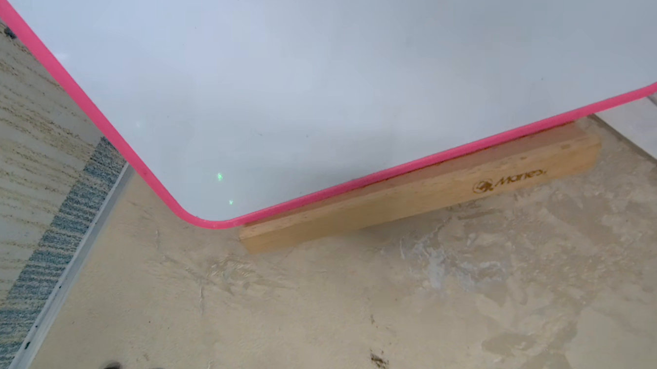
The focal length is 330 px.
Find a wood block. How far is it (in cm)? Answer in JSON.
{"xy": [423, 192], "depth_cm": 17.3}
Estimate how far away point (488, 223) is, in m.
0.21
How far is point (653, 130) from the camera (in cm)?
20.0
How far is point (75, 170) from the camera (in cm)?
30.8
